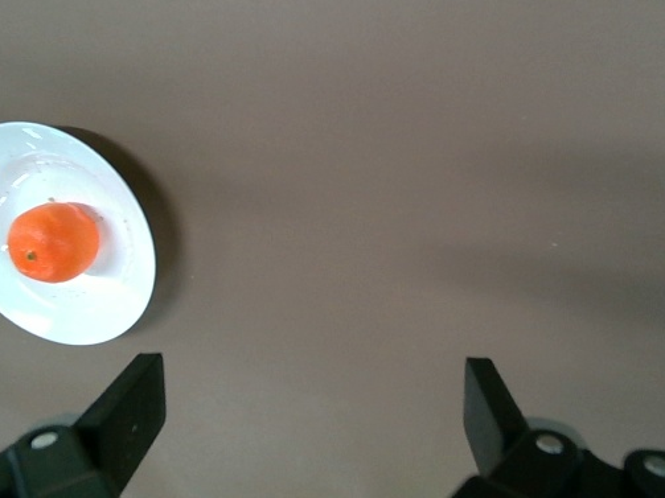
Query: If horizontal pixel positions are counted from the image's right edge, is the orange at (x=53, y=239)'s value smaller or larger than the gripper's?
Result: Larger.
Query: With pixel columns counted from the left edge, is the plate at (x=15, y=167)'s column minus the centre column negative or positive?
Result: Negative.
